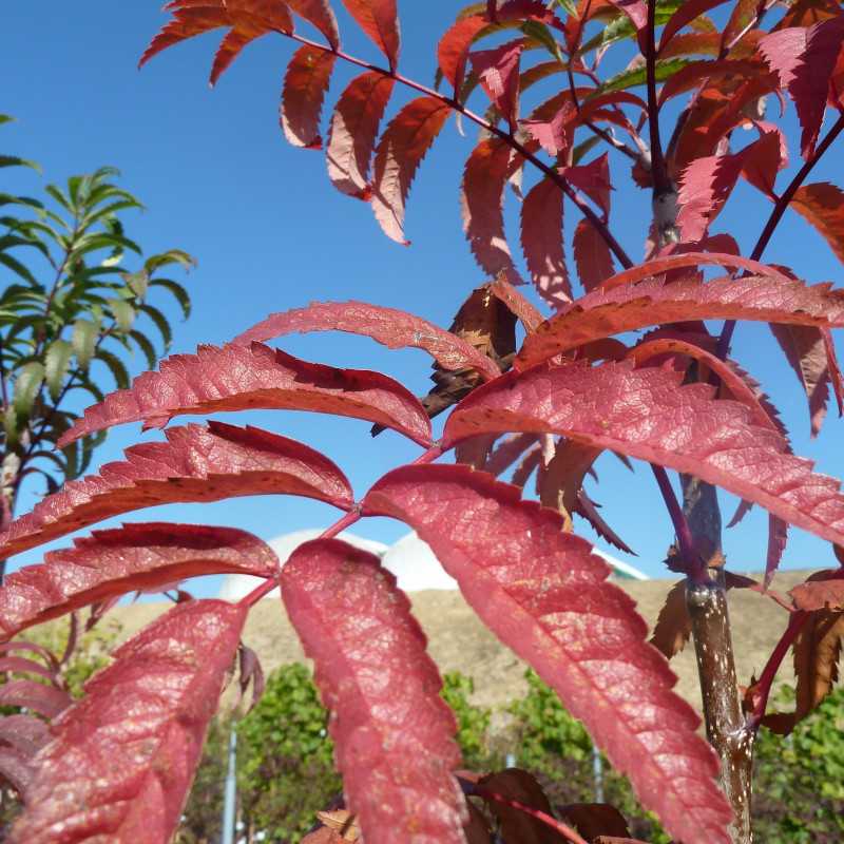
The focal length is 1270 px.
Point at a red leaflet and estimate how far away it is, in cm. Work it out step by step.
Pixel: (255, 390)
Opposite edges: (88, 409), (414, 397)
Size in pixels = √((414 - 88)² + (409 - 397)²) = 326 px
Physical size ≈ 6.0 cm
Distance from the camera = focal length · physical size / size in pixels = 1270 · 6.0 / 326 = 23.4 cm
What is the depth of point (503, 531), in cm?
22.0
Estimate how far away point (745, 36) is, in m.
0.270
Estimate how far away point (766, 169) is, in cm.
25.4
